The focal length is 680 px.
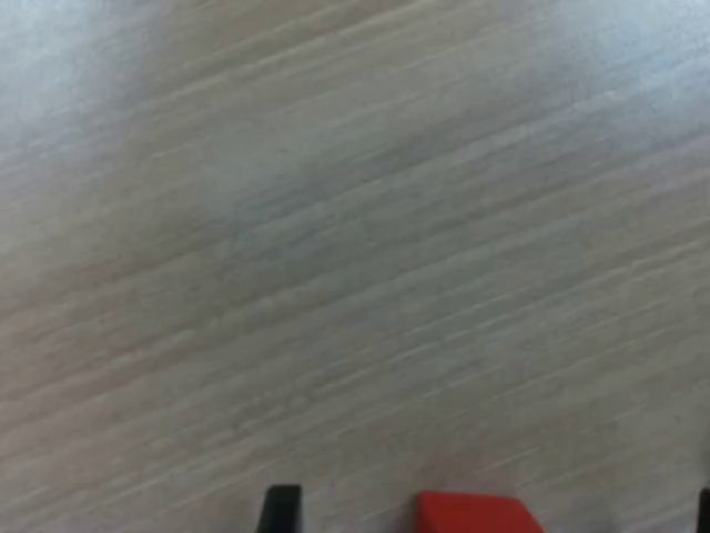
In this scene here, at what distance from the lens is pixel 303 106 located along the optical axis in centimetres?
16.4

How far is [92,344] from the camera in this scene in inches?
6.41

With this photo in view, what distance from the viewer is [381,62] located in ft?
0.539

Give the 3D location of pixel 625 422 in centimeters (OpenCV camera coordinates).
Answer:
(6.7, 3.8, 17.0)

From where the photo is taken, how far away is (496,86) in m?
0.166

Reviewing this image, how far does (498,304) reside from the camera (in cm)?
16.8

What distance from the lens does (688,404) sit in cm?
17.1

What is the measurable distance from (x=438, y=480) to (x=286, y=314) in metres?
0.056

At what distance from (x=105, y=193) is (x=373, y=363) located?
0.076 meters

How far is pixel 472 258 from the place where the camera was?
0.548 feet

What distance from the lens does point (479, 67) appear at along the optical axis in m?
0.166

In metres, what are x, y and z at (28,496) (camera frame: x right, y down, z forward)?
(-0.078, 0.054, 0.163)

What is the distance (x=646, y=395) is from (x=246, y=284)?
10.3 cm

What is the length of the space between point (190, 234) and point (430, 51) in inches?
2.87

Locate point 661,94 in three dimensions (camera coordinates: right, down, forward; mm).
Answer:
(75, -43, 168)

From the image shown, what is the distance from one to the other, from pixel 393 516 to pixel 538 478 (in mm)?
37

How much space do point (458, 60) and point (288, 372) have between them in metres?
0.086

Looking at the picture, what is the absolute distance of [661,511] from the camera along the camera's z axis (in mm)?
172
